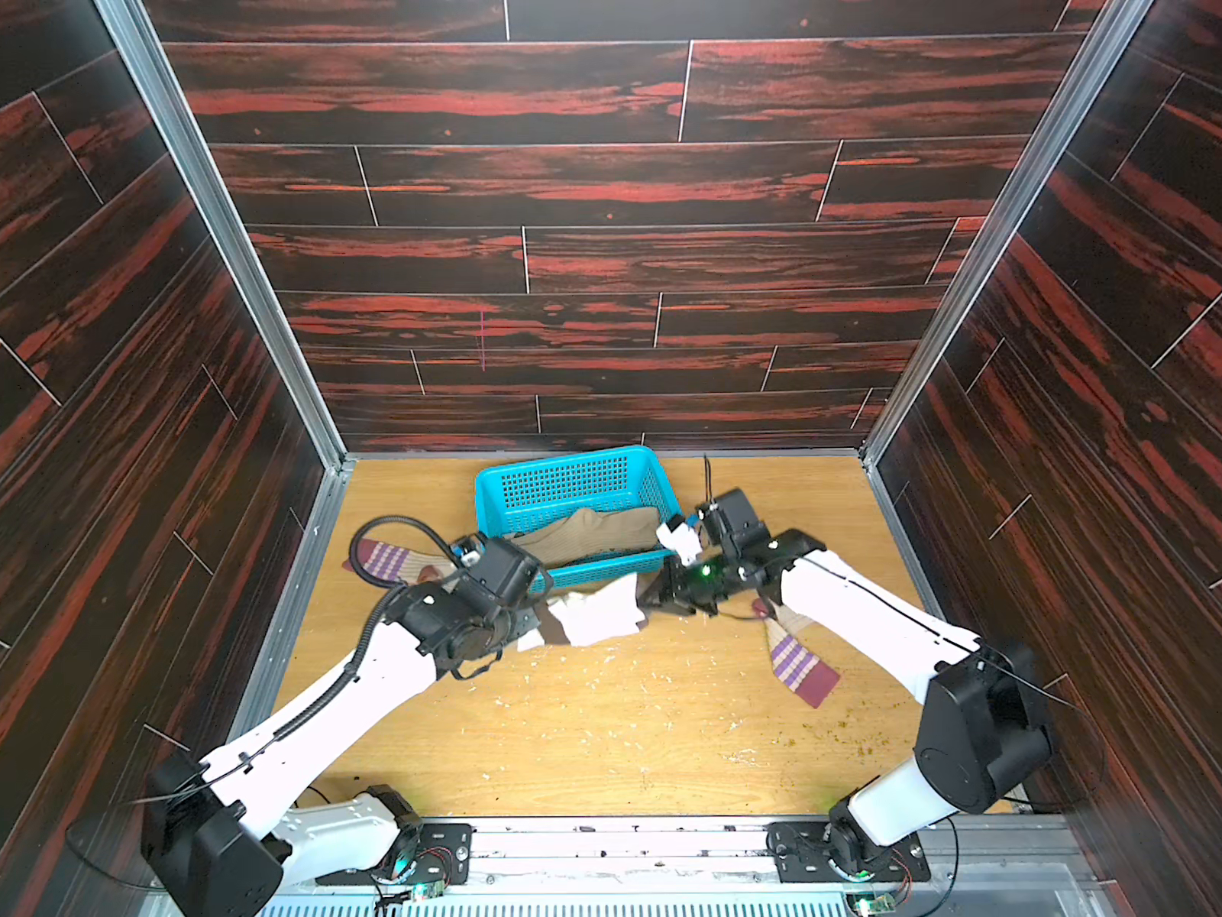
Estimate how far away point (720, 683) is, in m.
0.908
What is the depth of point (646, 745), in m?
0.845
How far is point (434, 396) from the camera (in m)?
1.116
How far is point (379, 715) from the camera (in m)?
0.486
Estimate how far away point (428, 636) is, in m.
0.510
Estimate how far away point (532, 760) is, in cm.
83.5
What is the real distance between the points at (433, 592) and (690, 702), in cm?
52.2
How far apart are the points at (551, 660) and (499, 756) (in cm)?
16.8
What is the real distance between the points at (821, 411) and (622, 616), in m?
0.655
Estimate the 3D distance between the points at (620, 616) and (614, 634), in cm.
3.1
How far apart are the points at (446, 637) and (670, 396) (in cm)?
78.4
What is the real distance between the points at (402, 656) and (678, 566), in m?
0.397
